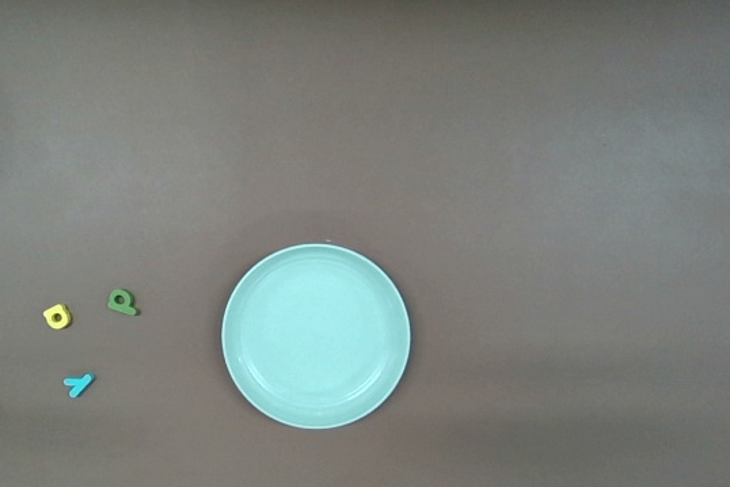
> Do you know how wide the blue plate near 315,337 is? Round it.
8 inches
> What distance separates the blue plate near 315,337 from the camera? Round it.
23 inches
